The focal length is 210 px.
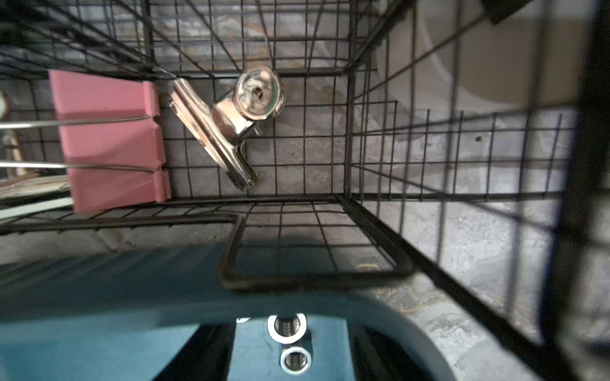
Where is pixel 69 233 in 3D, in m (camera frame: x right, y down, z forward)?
(-0.123, 0.023, 0.117)

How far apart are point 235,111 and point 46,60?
0.09 metres

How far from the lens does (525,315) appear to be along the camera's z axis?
137 millimetres

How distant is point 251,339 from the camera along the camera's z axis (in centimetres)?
12.9

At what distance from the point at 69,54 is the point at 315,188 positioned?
131 millimetres

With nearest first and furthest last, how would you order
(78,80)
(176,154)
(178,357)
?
(178,357) → (78,80) → (176,154)

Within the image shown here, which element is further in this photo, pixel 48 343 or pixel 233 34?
pixel 48 343

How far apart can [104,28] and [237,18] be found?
6.1 cm

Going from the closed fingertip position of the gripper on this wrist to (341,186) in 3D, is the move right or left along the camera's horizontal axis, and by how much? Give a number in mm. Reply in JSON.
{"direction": "right", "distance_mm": 25}

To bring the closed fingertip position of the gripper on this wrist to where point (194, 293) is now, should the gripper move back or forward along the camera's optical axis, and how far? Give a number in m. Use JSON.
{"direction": "back", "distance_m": 0.040}

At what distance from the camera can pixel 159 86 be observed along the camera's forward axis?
10.2 centimetres

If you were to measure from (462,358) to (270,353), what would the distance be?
0.13 metres

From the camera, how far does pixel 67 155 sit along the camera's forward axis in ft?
0.27

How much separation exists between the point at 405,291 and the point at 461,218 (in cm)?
5.2

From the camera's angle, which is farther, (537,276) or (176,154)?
(537,276)

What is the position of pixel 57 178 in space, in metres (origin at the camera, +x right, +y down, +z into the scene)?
(-0.109, -0.004, 0.099)

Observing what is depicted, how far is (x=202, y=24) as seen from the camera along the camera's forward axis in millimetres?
99

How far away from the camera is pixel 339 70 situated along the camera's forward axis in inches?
4.04

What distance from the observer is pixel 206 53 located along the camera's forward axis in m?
0.10

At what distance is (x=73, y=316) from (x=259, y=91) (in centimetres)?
8.4

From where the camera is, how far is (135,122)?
9.4cm

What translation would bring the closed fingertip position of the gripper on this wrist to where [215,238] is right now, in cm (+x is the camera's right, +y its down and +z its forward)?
(-4.4, -2.4, 2.5)

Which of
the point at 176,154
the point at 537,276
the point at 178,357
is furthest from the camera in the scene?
the point at 537,276

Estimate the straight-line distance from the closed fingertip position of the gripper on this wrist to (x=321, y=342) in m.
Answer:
0.05

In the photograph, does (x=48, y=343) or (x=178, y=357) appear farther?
(x=48, y=343)

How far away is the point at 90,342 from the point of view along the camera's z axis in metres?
0.13

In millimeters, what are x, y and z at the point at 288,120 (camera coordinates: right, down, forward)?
(-2, -32, 107)
